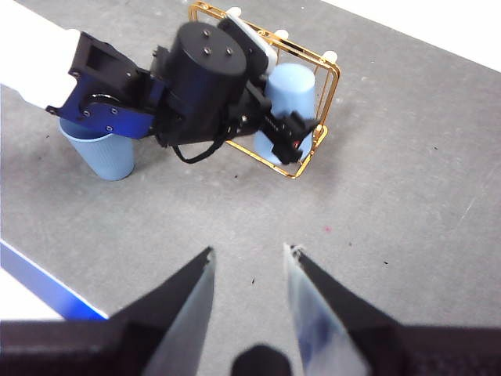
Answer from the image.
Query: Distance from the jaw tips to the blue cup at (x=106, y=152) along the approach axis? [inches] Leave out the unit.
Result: 12.7
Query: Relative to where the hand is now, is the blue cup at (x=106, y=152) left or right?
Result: left
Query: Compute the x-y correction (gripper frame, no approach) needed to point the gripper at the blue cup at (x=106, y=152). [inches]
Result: left 7.5 and down 2.0
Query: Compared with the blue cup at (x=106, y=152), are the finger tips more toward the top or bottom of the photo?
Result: bottom
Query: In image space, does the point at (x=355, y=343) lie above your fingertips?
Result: no
